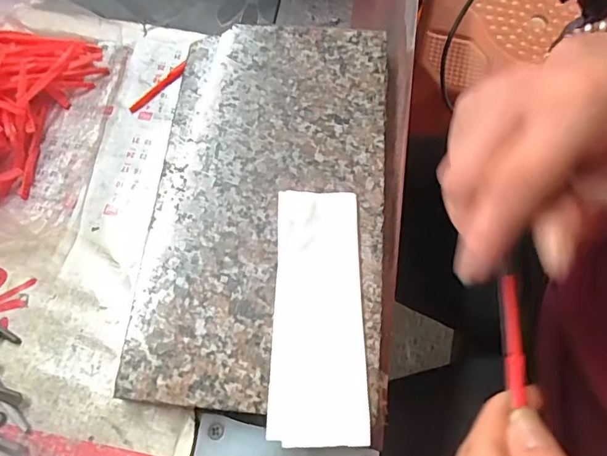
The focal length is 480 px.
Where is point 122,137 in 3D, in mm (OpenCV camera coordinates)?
(-122, -61, 321)

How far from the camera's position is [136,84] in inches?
13.24

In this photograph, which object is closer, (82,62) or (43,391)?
(43,391)

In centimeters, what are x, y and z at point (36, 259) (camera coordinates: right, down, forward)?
(-16.3, 1.9, 29.1)

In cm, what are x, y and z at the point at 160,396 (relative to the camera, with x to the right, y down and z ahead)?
(-7.2, 8.5, 23.9)

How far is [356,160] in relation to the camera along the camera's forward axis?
0.285 m

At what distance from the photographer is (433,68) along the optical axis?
0.570 meters

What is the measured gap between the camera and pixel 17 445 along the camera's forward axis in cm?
25.3

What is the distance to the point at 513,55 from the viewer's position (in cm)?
58.5

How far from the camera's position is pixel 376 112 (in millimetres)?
296

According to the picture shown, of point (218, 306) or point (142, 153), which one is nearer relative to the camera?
point (218, 306)

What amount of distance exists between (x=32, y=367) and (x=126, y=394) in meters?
0.069

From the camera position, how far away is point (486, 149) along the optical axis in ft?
0.617

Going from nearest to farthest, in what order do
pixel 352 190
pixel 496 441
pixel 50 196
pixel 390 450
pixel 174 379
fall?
1. pixel 496 441
2. pixel 174 379
3. pixel 352 190
4. pixel 50 196
5. pixel 390 450

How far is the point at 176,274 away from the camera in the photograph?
262mm

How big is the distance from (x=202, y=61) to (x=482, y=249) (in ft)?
0.719

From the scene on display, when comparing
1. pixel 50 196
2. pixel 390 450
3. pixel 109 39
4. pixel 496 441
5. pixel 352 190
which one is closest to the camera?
pixel 496 441

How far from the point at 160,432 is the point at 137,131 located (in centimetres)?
19.1

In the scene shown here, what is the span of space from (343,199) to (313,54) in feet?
0.358

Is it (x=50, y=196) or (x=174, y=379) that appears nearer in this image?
(x=174, y=379)

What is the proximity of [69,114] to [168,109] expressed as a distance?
2.72 inches

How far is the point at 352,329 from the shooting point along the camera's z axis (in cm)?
24.9
